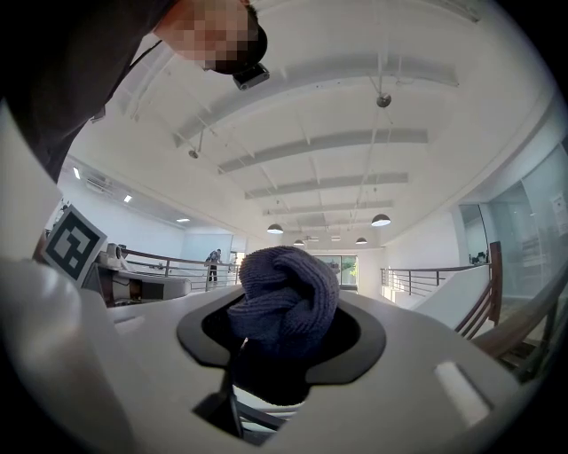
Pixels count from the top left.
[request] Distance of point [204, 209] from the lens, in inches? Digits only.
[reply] 107.9
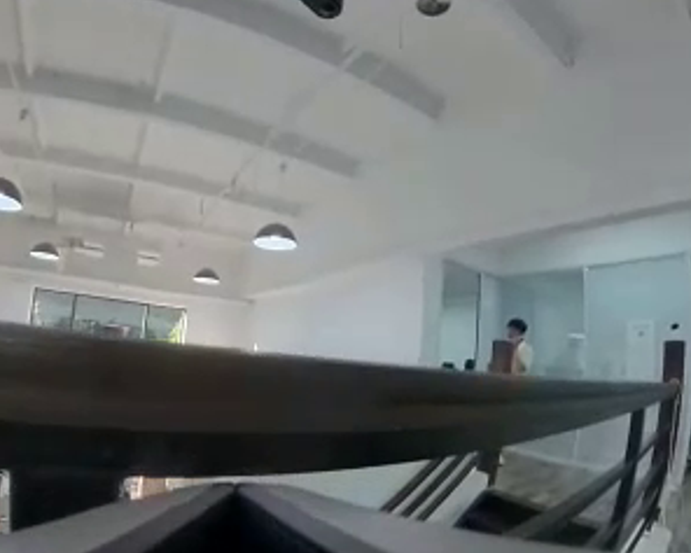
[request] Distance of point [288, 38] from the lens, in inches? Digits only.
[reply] 82.6
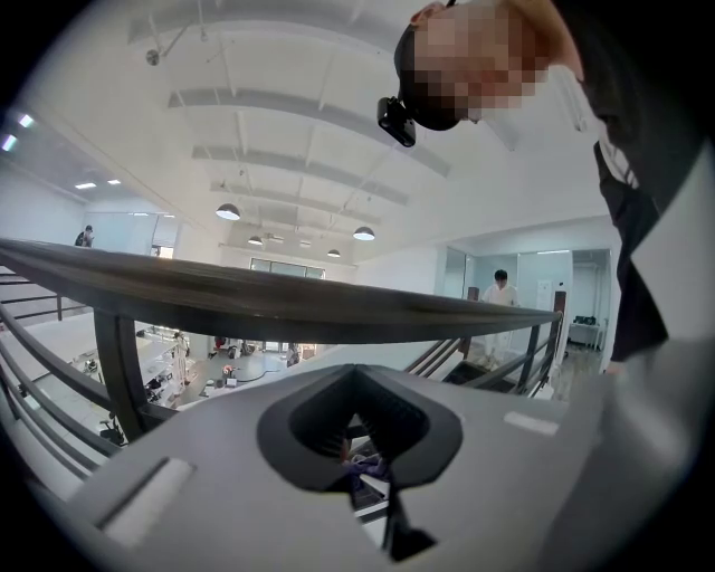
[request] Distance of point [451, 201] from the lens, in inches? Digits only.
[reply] 87.1
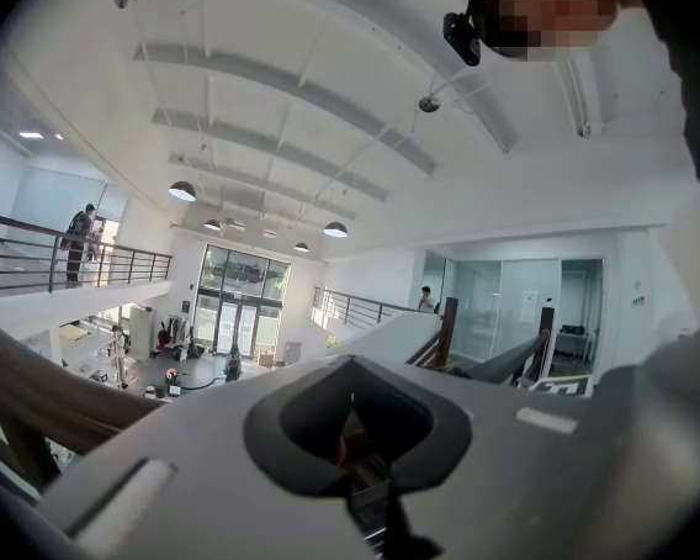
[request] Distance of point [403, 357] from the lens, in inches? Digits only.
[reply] 70.1
